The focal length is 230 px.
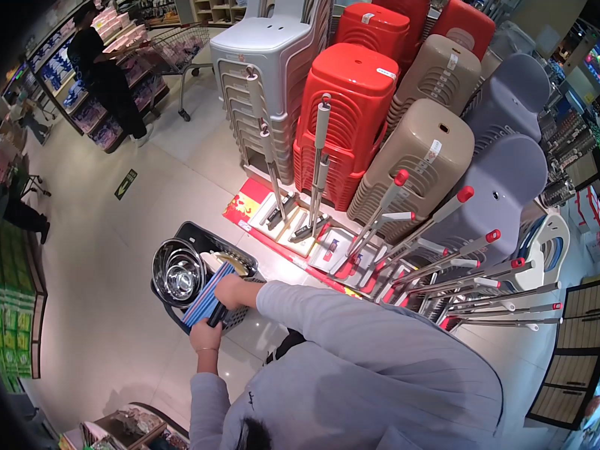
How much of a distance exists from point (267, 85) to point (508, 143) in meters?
0.99

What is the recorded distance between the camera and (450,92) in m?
0.71

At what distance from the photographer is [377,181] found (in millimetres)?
896

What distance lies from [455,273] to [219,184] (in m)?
1.60

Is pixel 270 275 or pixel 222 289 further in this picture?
pixel 270 275

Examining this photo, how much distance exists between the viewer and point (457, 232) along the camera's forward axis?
730 millimetres

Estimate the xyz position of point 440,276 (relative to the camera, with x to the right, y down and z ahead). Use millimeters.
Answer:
(753, 283, 1067)

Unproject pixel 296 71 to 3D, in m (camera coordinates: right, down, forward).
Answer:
(-0.027, -0.562, 0.714)

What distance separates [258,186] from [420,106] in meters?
1.18

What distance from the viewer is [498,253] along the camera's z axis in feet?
2.16

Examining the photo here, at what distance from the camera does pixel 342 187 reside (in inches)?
43.19

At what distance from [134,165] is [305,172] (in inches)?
65.44

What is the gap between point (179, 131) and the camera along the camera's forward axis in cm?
173.2

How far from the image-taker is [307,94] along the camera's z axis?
0.73 metres

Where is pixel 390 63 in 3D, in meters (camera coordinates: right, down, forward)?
(0.305, -0.578, 0.627)

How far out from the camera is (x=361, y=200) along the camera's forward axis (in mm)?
1068

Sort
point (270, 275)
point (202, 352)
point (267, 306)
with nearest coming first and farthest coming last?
point (267, 306), point (202, 352), point (270, 275)

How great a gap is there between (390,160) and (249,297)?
2.165ft

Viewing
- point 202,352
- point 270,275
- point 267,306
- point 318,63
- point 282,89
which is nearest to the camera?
point 267,306

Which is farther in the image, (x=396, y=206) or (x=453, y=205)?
(x=396, y=206)

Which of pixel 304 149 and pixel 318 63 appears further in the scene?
pixel 304 149

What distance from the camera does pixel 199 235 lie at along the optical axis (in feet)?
3.72

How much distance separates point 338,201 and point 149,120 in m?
2.04
